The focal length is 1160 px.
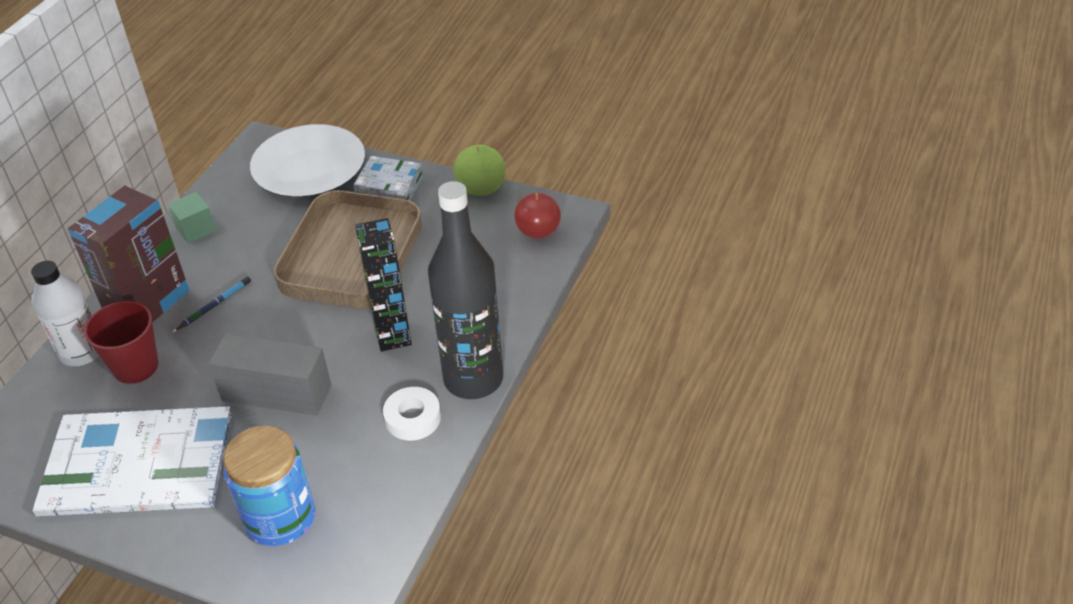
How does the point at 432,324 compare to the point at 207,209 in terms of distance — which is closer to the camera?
the point at 432,324

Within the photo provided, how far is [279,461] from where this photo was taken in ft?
3.989

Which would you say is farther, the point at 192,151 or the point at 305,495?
the point at 192,151

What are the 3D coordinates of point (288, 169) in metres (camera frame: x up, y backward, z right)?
(0.201, -1.752, -0.374)

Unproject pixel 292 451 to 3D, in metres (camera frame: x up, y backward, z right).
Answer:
(-0.158, -1.225, -0.258)

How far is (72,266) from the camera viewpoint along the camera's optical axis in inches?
73.12

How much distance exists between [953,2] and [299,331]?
2.485 m

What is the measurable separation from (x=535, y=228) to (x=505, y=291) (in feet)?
0.334

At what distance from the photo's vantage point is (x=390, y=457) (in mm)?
1367

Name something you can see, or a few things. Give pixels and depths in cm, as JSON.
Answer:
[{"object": "box", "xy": [130, 252], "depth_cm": 145.6}]

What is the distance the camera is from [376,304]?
56.15 inches

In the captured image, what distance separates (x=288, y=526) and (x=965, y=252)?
1.824 metres

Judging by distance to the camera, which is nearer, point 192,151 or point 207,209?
point 207,209

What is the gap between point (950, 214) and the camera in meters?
2.661

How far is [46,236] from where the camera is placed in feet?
5.857

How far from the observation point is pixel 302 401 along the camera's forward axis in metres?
1.402

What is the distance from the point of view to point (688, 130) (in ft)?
9.572

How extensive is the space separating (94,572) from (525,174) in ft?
4.364
